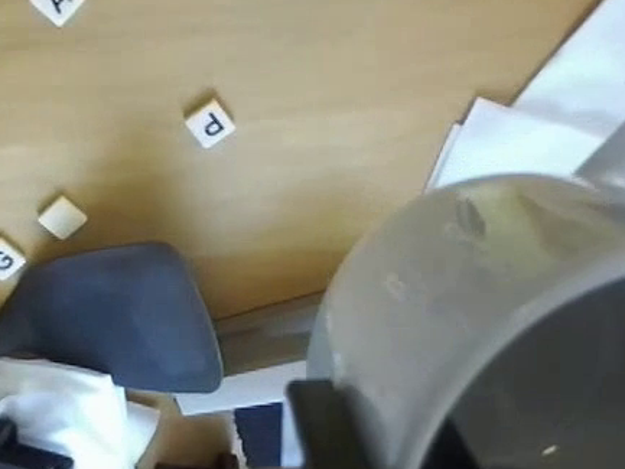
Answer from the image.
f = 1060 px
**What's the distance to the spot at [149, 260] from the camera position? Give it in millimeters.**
about 517 mm

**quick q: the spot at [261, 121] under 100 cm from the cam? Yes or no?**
yes

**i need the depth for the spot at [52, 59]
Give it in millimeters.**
about 496 mm

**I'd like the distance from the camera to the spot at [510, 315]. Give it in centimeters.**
about 13.6 cm

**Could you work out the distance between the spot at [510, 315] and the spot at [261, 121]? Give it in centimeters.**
about 40.5 cm

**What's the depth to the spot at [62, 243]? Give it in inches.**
about 21.6 in

